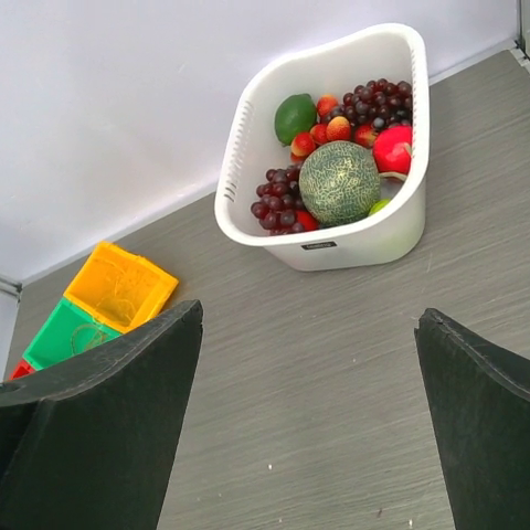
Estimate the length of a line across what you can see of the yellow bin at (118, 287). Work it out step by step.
True size ≈ 12.1 cm
Opposite edges: (99, 321), (141, 257)
Size in pixels = sqrt((141 - 99)^2 + (321 - 257)^2) = 77 px
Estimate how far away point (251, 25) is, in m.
0.634
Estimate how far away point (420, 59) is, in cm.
54.7
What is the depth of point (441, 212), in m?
0.610
